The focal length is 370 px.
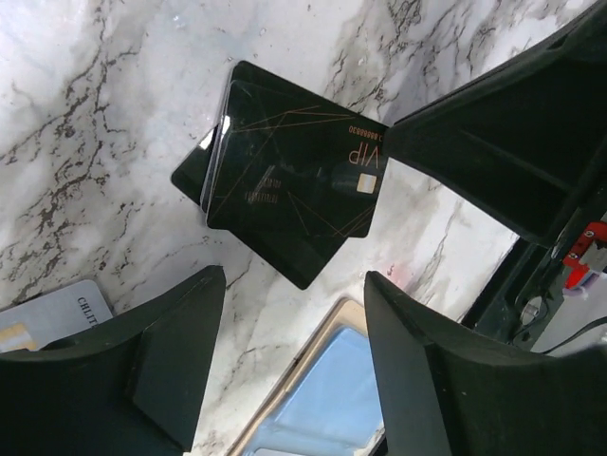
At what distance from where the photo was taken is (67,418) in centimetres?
5.9

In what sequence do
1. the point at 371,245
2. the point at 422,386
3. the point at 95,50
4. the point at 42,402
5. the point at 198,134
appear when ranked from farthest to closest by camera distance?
the point at 371,245, the point at 198,134, the point at 95,50, the point at 422,386, the point at 42,402

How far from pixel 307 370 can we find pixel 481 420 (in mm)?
145

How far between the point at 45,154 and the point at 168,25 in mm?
53

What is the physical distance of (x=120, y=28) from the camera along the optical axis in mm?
107

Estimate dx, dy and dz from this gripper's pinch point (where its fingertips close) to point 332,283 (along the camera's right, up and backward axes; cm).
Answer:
(2.0, -0.7, -4.2)

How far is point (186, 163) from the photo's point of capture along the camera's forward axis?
0.13 meters

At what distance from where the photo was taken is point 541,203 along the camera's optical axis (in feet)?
0.42

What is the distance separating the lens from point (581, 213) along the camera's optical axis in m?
0.12

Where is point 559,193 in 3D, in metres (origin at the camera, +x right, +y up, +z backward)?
(0.085, 0.013, -0.123)

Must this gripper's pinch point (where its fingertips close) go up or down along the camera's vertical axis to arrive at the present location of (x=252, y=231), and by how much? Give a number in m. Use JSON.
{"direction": "up", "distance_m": 0.019}

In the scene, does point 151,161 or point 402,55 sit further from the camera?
point 402,55

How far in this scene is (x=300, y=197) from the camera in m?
0.16

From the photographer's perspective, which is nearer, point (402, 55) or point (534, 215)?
point (534, 215)

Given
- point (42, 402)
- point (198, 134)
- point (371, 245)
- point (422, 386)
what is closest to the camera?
point (42, 402)

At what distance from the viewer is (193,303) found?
0.375ft

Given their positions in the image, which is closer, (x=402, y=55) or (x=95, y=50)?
(x=95, y=50)

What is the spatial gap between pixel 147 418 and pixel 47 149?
0.266ft

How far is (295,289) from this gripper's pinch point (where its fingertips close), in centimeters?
3.1

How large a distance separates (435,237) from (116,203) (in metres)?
0.18

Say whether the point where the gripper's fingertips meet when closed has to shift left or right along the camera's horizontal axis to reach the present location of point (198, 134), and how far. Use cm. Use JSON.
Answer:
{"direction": "left", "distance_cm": 3.1}

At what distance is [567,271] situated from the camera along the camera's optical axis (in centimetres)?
34.2

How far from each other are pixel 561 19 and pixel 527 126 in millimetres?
156

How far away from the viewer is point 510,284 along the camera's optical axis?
0.31 meters

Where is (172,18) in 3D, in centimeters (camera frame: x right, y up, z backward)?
(-4.1, 6.6, -11.4)

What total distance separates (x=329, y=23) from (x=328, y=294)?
124 mm

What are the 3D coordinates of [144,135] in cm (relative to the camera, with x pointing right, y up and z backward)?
(-5.3, 3.2, -12.0)
